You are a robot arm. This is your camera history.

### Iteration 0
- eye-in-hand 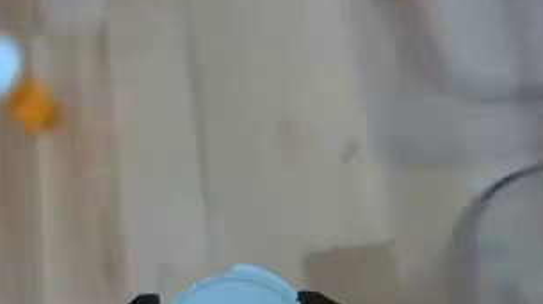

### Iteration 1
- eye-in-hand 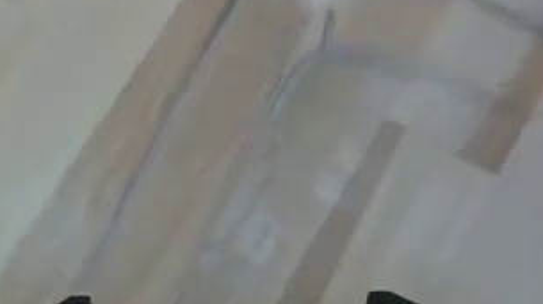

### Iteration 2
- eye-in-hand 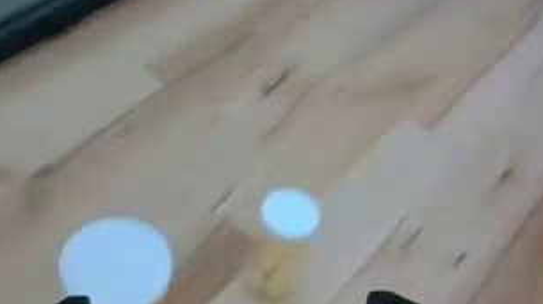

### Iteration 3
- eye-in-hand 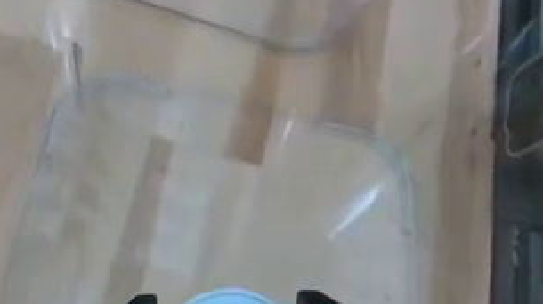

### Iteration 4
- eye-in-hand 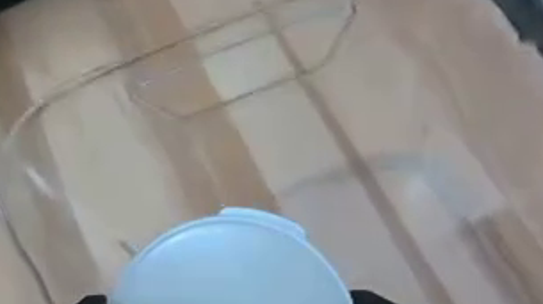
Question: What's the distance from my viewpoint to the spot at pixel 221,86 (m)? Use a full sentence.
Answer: From where the picture was taken, the spot at pixel 221,86 is about 0.294 m away.

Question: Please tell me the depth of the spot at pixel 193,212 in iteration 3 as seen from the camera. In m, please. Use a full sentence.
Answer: The estimated depth of the spot at pixel 193,212 in iteration 3 from the camera is 0.212 m.

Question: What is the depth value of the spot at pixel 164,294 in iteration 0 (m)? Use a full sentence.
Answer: The estimated depth of the spot at pixel 164,294 in iteration 0 from the camera is 0.280 m.

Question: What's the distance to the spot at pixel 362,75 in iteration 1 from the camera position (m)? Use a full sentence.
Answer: The camera is separated from the spot at pixel 362,75 in iteration 1 by 0.229 m.

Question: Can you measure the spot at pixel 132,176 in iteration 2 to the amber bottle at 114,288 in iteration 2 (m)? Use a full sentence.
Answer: Measured in 3D, the distance from the spot at pixel 132,176 in iteration 2 to the amber bottle at 114,288 in iteration 2 is 0.130 m.

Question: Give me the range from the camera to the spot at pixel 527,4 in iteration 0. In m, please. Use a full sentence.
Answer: The camera is separated from the spot at pixel 527,4 in iteration 0 by 0.336 m.

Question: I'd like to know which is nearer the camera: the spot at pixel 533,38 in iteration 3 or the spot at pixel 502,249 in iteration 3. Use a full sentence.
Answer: Of the spot at pixel 533,38 in iteration 3 and the spot at pixel 502,249 in iteration 3, the shallower in depth is the spot at pixel 502,249 in iteration 3.

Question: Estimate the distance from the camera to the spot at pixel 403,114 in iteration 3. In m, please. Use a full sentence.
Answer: Seen from the camera, the spot at pixel 403,114 in iteration 3 lies at a depth of 0.262 m.

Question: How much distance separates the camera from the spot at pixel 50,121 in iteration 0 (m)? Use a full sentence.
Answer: The spot at pixel 50,121 in iteration 0 is at a depth of 0.305 m.

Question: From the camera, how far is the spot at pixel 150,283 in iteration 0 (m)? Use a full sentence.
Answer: The camera depth at the spot at pixel 150,283 in iteration 0 is 0.282 m.

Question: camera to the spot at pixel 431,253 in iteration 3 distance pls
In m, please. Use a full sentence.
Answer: The distance between the lens and the spot at pixel 431,253 in iteration 3 is 0.234 m.

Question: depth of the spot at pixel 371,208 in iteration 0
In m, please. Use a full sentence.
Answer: The picture puts the spot at pixel 371,208 in iteration 0 at a depth of 0.299 m.

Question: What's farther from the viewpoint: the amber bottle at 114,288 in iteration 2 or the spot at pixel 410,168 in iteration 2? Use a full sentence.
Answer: Depth comparison of the amber bottle at 114,288 in iteration 2 and the spot at pixel 410,168 in iteration 2: the farther is the spot at pixel 410,168 in iteration 2.

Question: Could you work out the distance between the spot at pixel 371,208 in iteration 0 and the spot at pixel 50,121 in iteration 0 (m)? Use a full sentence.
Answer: The spot at pixel 50,121 in iteration 0 lies at a distance from the spot at pixel 371,208 in iteration 0 of about 0.175 m.

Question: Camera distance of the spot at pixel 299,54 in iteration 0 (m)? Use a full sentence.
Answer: The depth of the spot at pixel 299,54 in iteration 0 is 0.325 m.

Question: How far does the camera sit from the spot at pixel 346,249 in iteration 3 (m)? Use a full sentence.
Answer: Along the camera's viewing axis, the spot at pixel 346,249 in iteration 3 is 0.224 m out.

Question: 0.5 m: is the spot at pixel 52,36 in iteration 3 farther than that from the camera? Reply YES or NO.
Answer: NO

